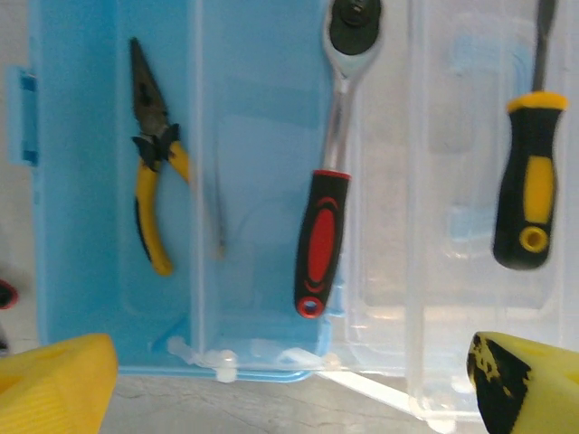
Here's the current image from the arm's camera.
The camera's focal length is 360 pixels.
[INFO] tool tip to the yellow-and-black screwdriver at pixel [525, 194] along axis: 0.05 metres.
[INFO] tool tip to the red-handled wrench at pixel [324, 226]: 0.07 metres.
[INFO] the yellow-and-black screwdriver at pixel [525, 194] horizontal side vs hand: Right.
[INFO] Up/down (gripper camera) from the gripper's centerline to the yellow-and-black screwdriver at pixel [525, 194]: Up.
